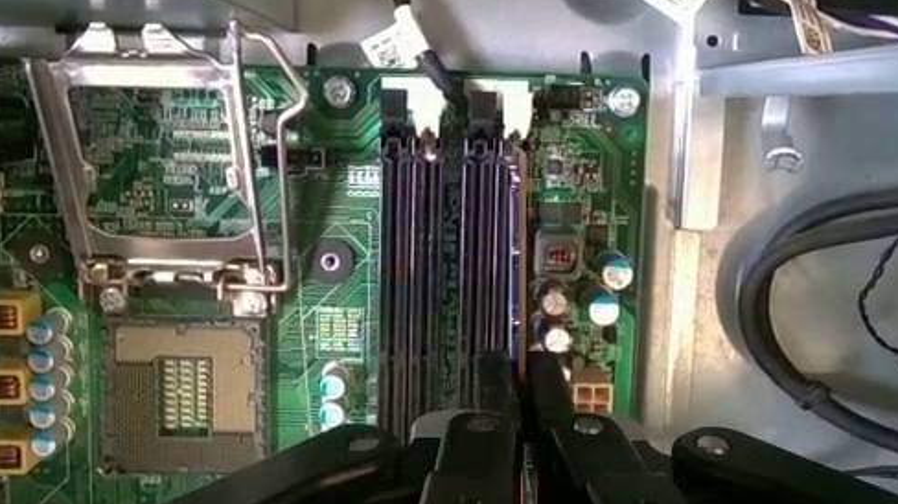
Can you estimate how wide the CPU socket actually is?
a: 0.021 m
b: 0.040 m
b
Give me the range from the camera to the ram.
a: 0.054 m
b: 0.117 m
c: 0.080 m
d: 0.172 m
d
From the camera, how far is the CPU socket?
a: 0.107 m
b: 0.188 m
c: 0.330 m
d: 0.061 m
b
